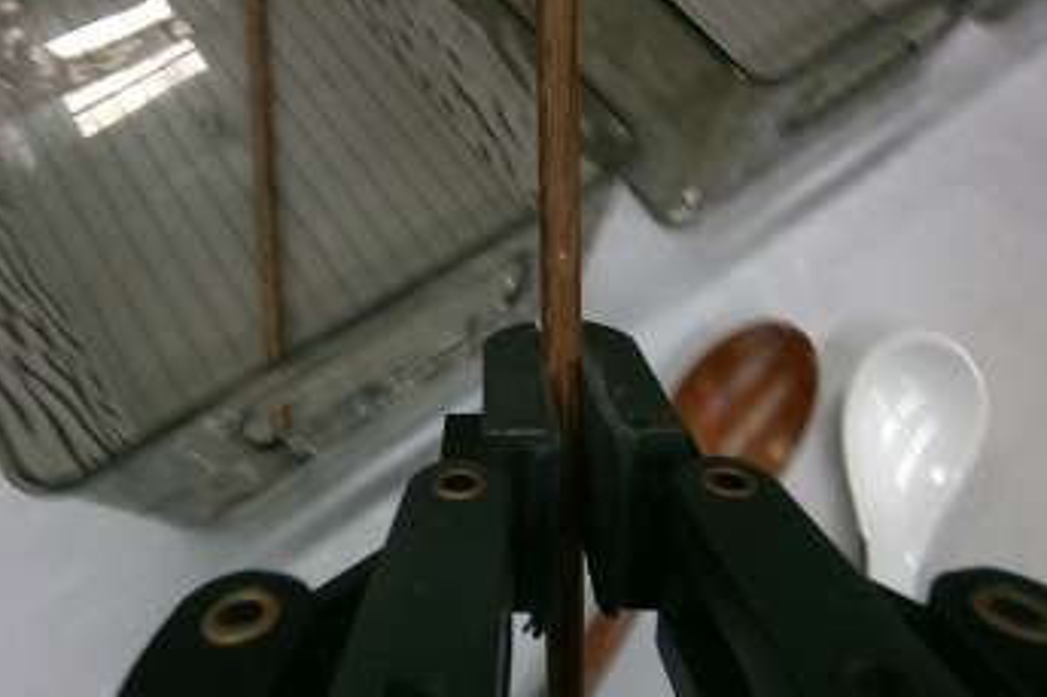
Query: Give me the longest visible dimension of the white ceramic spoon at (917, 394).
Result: About 67 mm
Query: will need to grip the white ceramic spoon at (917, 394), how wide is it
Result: About 38 mm
